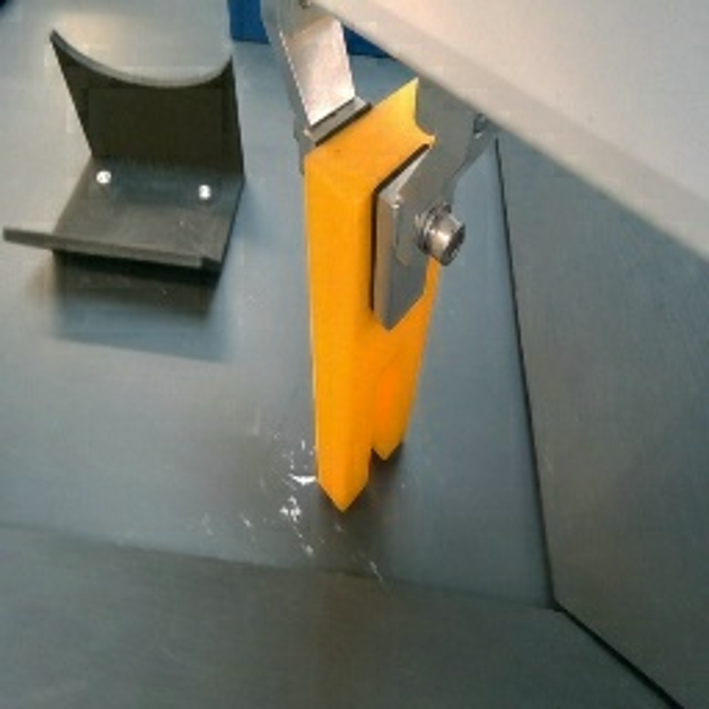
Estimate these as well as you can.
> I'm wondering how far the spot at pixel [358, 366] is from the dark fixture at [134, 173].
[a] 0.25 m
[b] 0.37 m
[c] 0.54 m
[a]
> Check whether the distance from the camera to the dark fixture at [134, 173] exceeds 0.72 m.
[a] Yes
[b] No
[b]
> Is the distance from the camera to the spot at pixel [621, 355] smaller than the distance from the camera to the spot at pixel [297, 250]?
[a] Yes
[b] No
[a]
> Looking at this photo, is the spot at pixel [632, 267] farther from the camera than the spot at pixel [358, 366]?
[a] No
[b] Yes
[b]
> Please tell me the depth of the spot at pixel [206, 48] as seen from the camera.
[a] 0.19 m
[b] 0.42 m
[b]
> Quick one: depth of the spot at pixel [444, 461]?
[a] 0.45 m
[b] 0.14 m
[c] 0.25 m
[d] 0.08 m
[c]
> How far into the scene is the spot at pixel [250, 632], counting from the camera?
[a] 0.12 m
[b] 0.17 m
[b]
